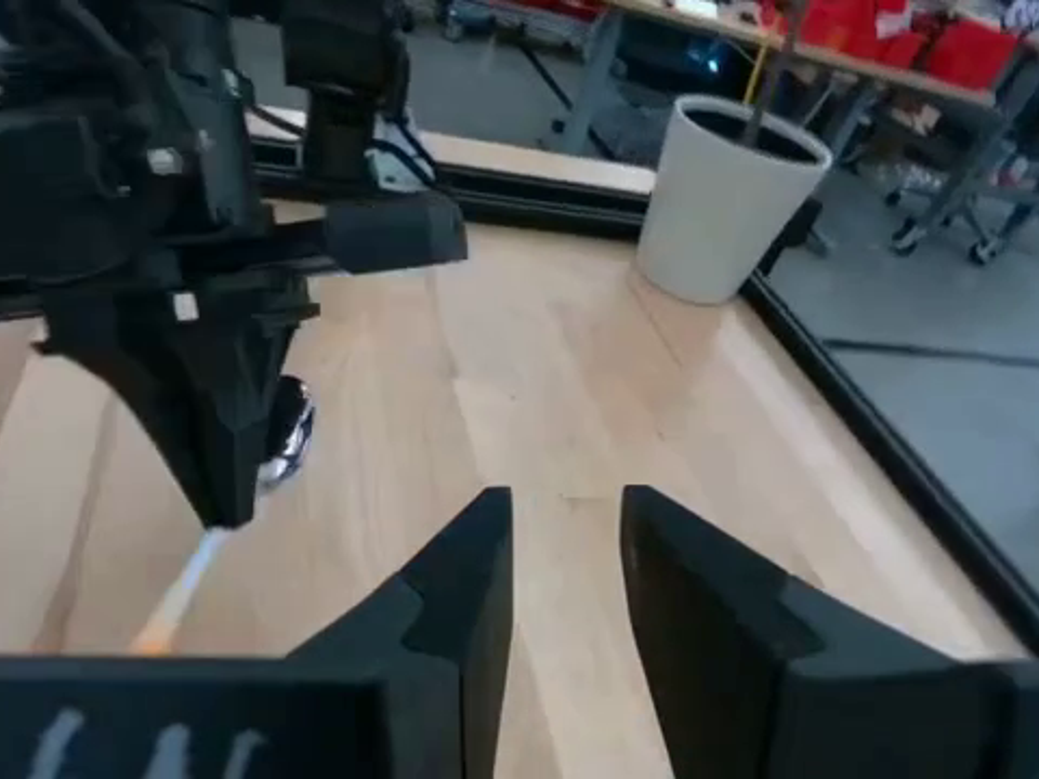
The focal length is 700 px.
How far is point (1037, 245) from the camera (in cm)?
377.2
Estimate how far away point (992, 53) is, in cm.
240.5
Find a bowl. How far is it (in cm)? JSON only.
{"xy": [282, 433], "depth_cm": 25.9}
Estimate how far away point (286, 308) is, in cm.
21.8
